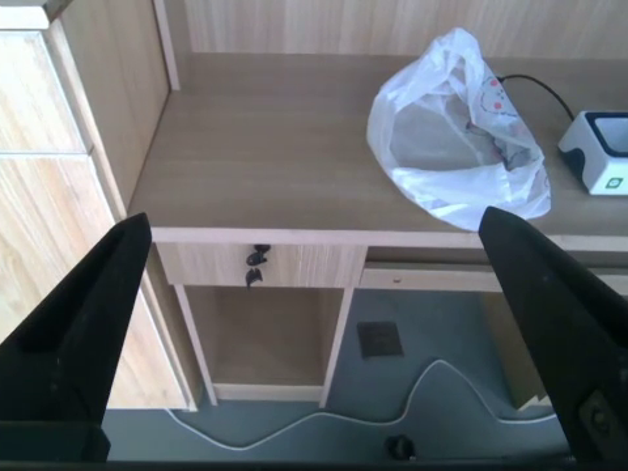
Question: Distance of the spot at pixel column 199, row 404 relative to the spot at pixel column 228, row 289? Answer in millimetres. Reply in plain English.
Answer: A string stretched from the spot at pixel column 228, row 289 to the spot at pixel column 199, row 404 would measure 287 mm.

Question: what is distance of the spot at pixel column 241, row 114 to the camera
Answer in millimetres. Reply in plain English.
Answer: The spot at pixel column 241, row 114 appears at a camera distance of 693 mm.

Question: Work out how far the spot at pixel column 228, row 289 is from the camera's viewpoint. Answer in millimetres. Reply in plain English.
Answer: The spot at pixel column 228, row 289 lies at roughly 1101 mm from the camera.

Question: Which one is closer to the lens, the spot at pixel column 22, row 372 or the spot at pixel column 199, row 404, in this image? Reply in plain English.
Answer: Depth-wise, of the spot at pixel column 22, row 372 and the spot at pixel column 199, row 404, the nearer is the spot at pixel column 22, row 372.

